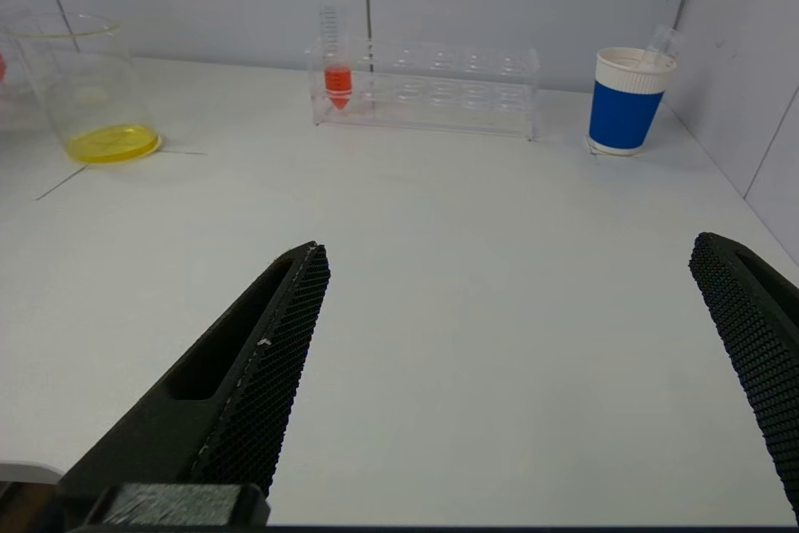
the blue paper cup at column 628, row 86 width, estimated: 6.3 centimetres
physical length of the blue paper cup at column 628, row 86: 11.0 centimetres
